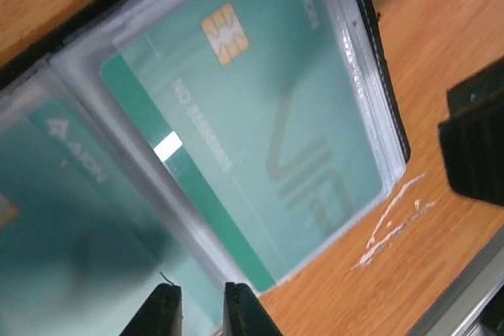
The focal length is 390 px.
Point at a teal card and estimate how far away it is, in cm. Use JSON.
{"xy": [235, 85], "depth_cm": 9.2}
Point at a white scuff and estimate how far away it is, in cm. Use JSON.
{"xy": [409, 184], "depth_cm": 15.7}
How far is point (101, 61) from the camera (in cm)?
8.0
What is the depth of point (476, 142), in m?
0.069
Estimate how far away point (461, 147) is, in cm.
7.1
